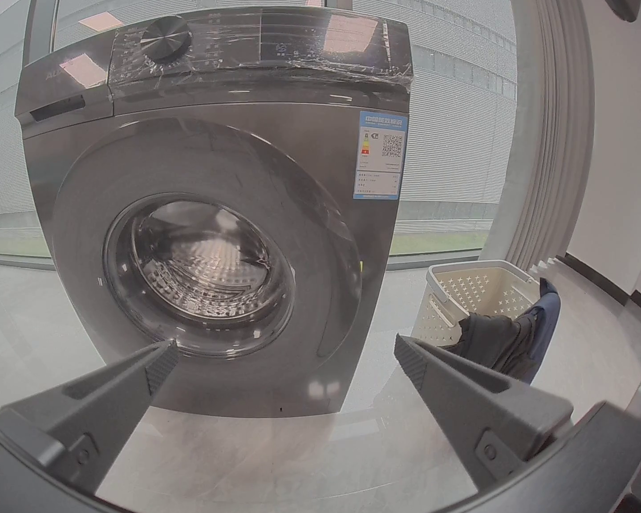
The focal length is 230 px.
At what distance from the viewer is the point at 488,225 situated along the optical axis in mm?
1445

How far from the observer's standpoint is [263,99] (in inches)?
8.24

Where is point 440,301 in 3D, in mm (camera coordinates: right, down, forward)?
(304, 118, 567)

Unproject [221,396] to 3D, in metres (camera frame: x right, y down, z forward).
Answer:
(-0.215, 0.331, 0.466)

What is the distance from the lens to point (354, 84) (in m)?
0.218

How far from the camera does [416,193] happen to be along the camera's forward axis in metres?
1.200

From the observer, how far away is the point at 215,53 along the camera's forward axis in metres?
0.169

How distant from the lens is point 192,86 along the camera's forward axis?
0.183 metres

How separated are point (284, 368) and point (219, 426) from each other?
0.331 metres

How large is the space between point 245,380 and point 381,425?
41.8cm

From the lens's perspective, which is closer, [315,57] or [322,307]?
[315,57]

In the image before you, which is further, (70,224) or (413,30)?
(413,30)

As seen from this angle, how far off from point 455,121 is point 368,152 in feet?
3.882

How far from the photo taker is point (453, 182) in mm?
1222

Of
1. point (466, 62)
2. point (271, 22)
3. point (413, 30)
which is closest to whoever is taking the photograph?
point (271, 22)

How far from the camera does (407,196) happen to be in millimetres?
1197

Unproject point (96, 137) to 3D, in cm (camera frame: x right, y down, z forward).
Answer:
(-27.5, -14.2, 18.0)

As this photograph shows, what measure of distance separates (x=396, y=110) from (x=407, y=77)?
4.2 cm

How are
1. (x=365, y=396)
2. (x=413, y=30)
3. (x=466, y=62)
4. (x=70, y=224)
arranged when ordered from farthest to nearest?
1. (x=466, y=62)
2. (x=413, y=30)
3. (x=365, y=396)
4. (x=70, y=224)

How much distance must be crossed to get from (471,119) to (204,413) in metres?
1.715

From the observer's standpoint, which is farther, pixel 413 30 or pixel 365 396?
pixel 413 30

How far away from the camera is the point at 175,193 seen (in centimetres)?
23.1

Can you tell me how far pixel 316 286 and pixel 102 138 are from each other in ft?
1.125
